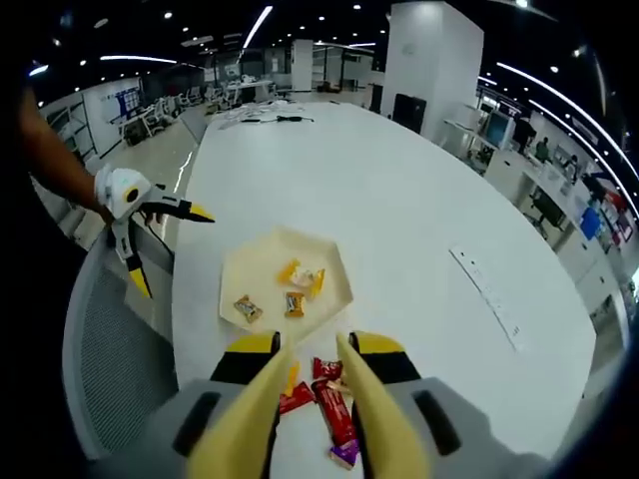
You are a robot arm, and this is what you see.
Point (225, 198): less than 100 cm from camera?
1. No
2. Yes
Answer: 2
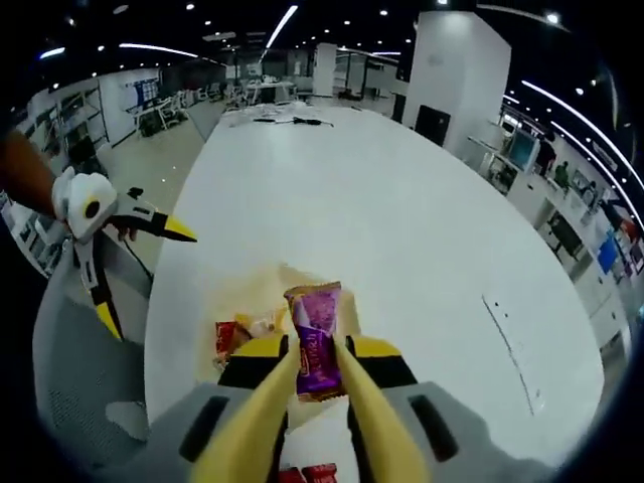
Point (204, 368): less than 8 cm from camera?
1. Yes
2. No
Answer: 2
